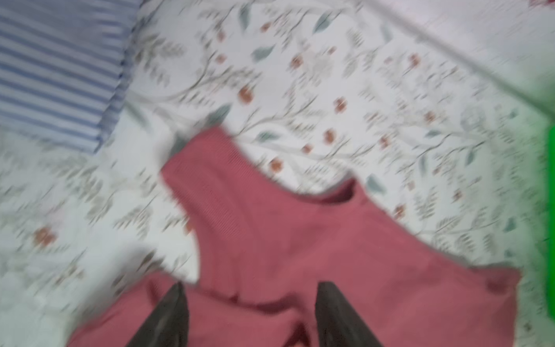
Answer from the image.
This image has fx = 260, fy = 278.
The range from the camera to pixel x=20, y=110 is 6.4 in.
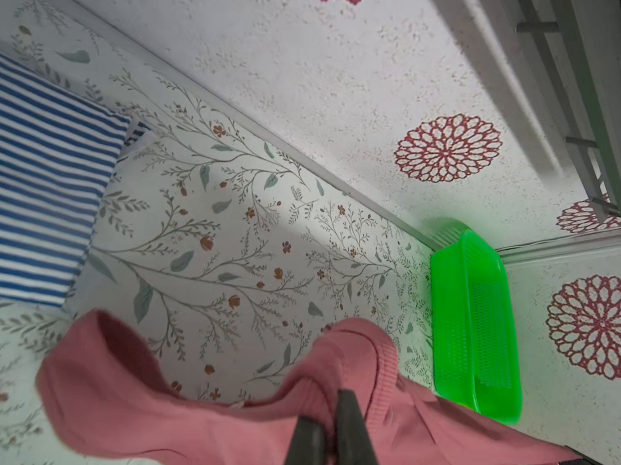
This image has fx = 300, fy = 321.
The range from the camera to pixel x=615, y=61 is 10.8 in.
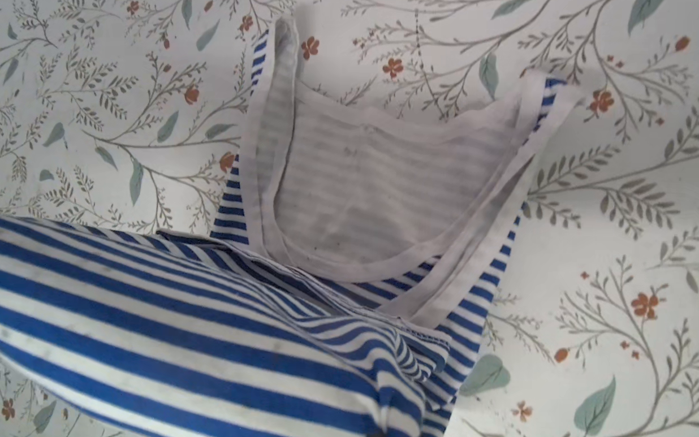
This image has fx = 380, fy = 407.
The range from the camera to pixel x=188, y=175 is 13.6 in.
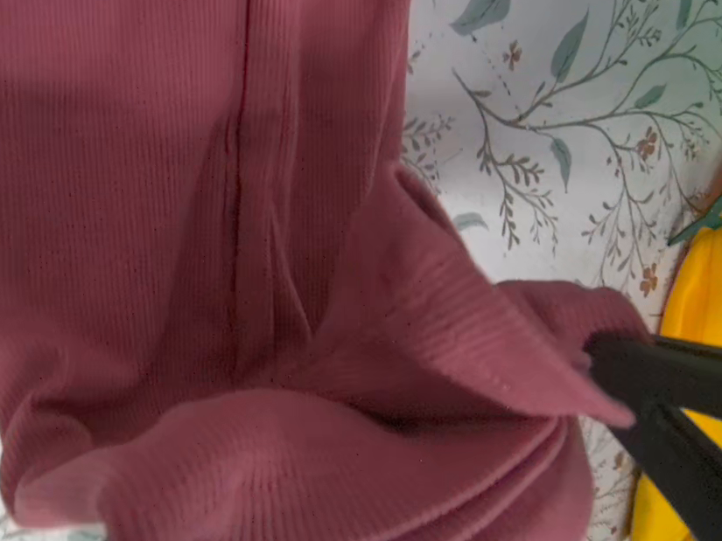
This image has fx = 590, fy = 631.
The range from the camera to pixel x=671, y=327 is 15.5 in.
